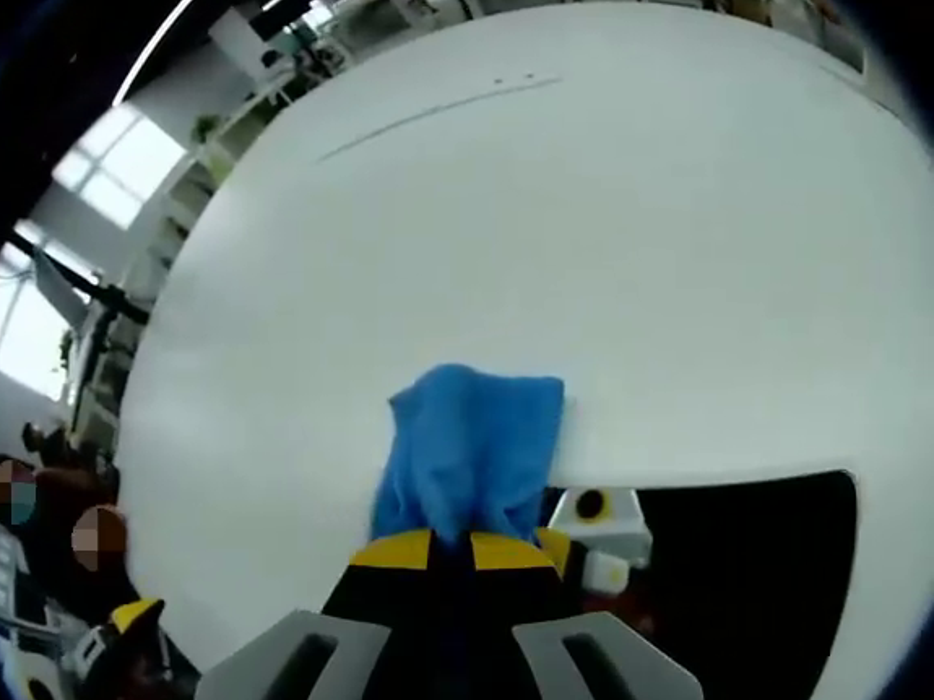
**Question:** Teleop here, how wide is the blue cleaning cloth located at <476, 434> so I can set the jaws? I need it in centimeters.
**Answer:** 5.7

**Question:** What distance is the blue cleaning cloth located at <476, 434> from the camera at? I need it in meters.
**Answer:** 0.119

